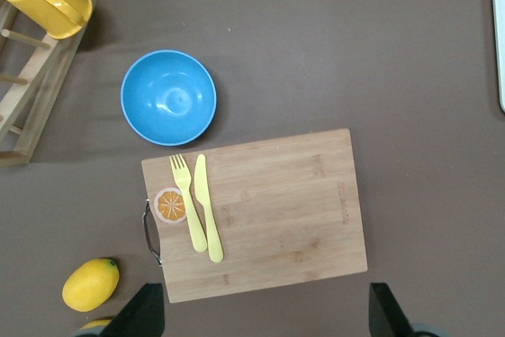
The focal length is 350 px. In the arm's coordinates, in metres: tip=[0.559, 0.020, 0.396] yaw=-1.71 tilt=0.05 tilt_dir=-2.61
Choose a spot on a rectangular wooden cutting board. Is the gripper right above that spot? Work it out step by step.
Rectangular wooden cutting board: at (269, 213)
Going straight down, the gripper lands at: (274, 166)
Gap right in the picture ~ -0.011 m
Gap up in the picture ~ -0.074 m
Picture right, in the arm's axes = (cos(yaw), sin(yaw)) = (cos(-1.71), sin(-1.71)) = (-0.139, -0.990)
Picture up, in the arm's axes = (-sin(yaw), cos(yaw)) = (0.990, -0.139)
Move = gap right * picture right + gap up * picture up = -0.011 * (-0.139, -0.990) + (-0.074) * (0.990, -0.139) = (-0.072, 0.021) m
Goal = tip + move = (0.559, 0.020) + (-0.072, 0.021) = (0.487, 0.041) m
Distance to move = sqrt((-0.072)**2 + 0.021**2) = 0.075 m
Lined up (within 0.02 m)? 0.075 >= 0.02, so no
